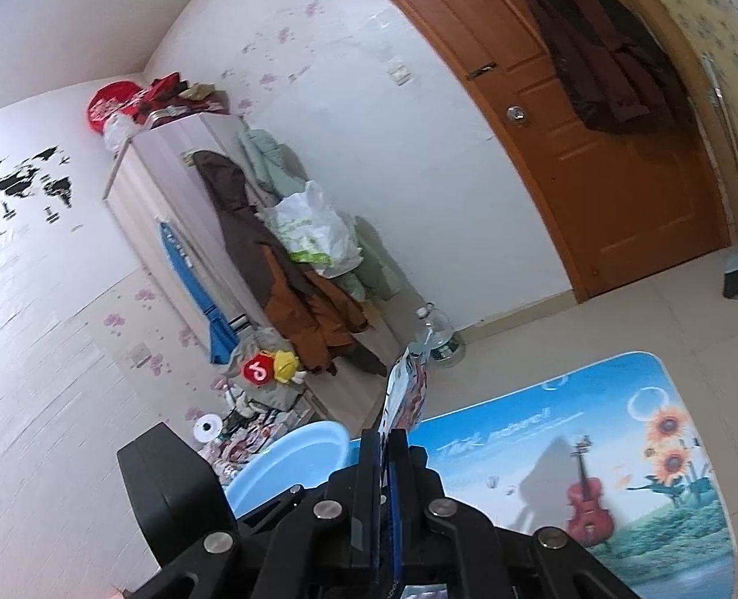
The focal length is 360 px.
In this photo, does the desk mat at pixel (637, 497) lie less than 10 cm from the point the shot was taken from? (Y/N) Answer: N
